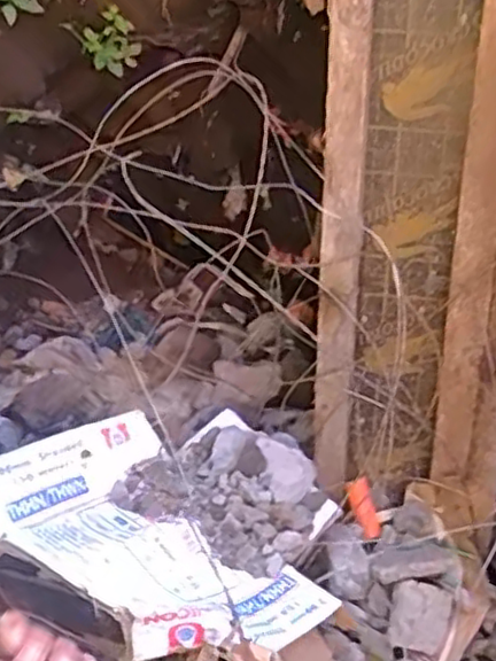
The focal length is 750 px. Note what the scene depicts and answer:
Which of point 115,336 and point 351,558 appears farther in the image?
point 115,336

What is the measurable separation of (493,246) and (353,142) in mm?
197

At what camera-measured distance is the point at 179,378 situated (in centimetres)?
114.3

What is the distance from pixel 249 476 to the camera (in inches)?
34.10

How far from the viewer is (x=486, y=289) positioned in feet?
2.769

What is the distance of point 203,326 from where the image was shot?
120.5 centimetres

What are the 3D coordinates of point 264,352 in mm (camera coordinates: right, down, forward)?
(29, 36, 1213)

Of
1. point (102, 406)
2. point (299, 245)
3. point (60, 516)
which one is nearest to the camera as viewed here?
point (60, 516)

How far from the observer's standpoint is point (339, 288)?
0.893 meters

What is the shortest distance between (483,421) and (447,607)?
231 mm

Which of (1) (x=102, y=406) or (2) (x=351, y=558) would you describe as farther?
(1) (x=102, y=406)

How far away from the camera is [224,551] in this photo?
2.736 ft

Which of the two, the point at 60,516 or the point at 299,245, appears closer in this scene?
the point at 60,516

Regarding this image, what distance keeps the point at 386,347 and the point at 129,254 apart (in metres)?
0.556

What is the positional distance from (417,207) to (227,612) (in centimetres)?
49.4

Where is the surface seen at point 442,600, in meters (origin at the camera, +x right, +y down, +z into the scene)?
(0.238, 0.331, 0.898)

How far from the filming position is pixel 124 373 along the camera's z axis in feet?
3.665

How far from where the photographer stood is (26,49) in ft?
3.306

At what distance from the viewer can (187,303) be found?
1230 mm

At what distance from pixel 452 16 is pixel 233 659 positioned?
69.0cm

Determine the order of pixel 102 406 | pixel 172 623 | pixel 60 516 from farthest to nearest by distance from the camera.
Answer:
pixel 102 406 > pixel 60 516 > pixel 172 623

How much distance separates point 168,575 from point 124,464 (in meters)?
0.180

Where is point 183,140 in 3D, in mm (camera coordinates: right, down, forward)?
(-99, -296, 1170)
